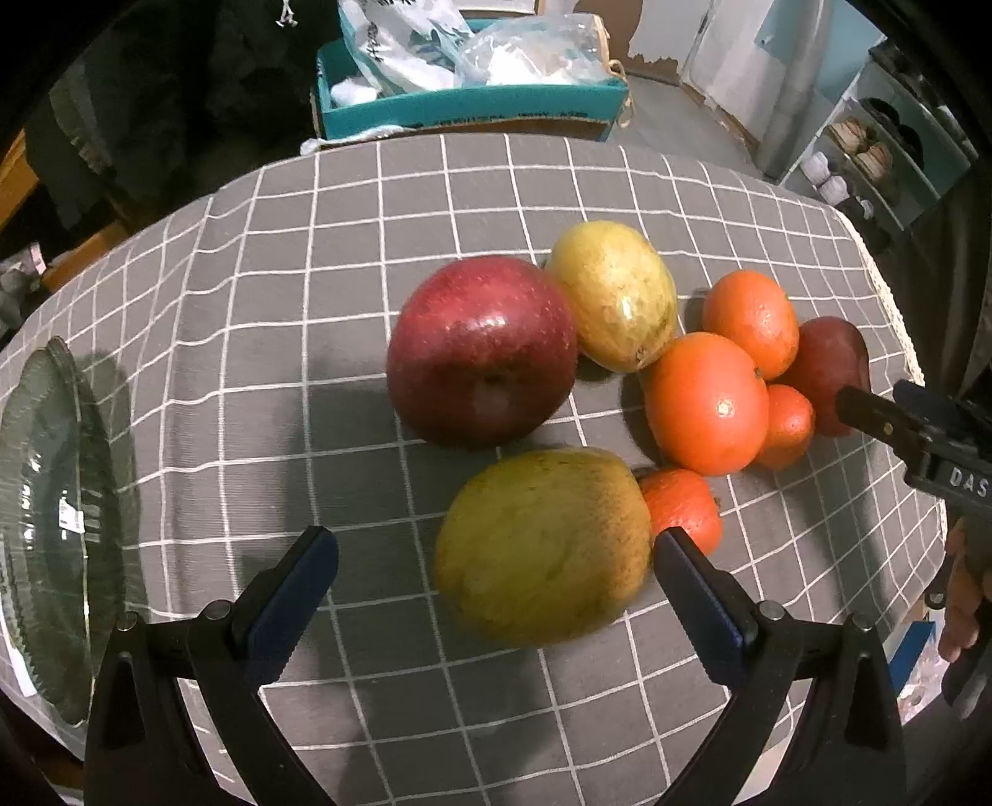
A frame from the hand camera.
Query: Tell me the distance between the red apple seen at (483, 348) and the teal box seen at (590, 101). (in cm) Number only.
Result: 41.5
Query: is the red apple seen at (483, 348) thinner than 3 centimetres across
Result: No.
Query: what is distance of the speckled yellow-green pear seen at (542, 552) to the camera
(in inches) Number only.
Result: 3.7
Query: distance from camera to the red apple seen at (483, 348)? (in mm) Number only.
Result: 112
